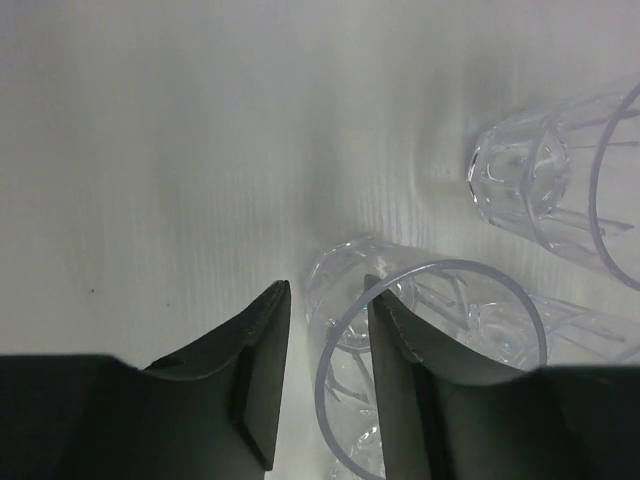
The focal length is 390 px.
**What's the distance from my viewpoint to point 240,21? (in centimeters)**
Looks like 18 cm.

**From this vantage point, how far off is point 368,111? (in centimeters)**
19 cm, roughly.

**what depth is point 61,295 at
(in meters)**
Somewhere near 0.18 m.

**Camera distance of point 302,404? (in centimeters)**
22 cm or so.

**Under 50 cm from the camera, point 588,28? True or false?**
true

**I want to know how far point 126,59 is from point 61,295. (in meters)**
Roughly 0.11 m.

